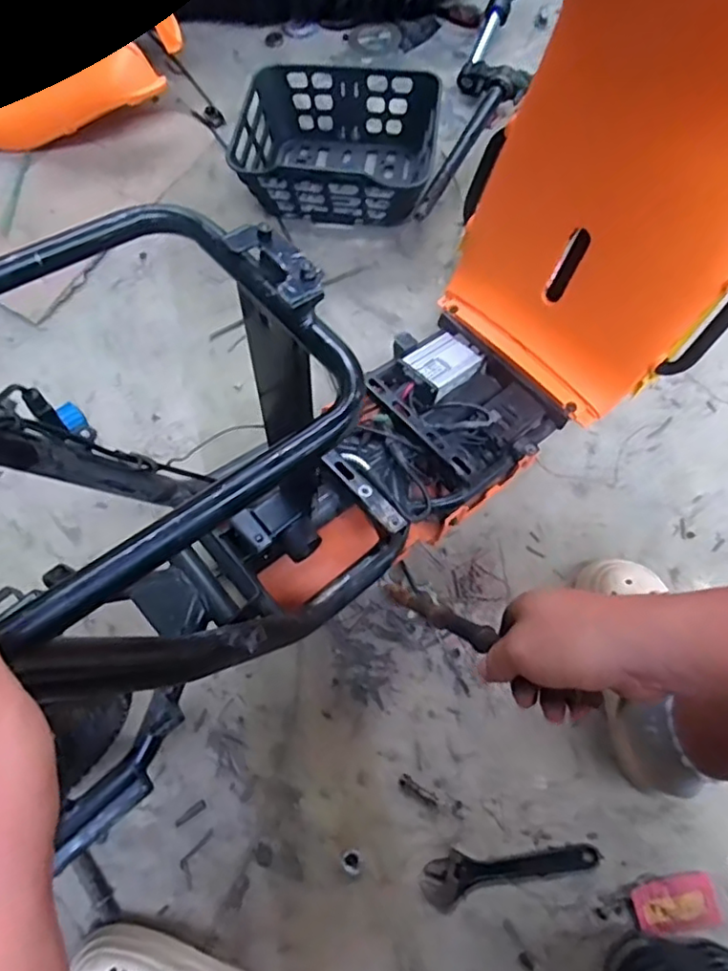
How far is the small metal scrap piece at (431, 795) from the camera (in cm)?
70.4
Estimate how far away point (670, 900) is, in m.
0.656
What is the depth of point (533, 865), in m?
0.671
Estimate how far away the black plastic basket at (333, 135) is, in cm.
101.1
